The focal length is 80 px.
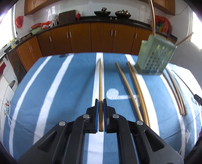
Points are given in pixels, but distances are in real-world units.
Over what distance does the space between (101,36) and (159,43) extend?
4.006 ft

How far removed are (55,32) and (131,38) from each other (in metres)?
1.390

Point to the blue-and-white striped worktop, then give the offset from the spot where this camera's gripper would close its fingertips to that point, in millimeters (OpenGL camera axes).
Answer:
(52, 91), offset (-138, 10, -63)

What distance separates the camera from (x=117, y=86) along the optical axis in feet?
0.697

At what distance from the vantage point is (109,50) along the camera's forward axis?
137.2 cm

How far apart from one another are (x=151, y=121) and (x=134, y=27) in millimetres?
1422

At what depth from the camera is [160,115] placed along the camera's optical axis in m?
0.146

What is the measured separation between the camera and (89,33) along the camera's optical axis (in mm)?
1116

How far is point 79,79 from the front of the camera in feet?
0.742

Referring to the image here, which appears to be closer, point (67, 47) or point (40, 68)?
point (40, 68)

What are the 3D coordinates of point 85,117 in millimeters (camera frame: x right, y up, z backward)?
(-16, -35, -71)

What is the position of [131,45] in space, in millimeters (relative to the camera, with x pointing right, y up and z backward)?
(575, 688, -1269)

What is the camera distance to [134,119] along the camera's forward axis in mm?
146

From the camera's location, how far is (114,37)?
116.7cm

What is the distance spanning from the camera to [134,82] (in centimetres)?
22.1

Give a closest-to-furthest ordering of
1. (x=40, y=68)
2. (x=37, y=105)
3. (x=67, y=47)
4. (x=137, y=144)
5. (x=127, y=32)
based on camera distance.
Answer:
(x=137, y=144)
(x=37, y=105)
(x=40, y=68)
(x=127, y=32)
(x=67, y=47)

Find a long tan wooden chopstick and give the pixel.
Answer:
(100,80)

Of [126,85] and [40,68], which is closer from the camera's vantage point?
[126,85]

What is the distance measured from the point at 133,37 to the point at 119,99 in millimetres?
1390
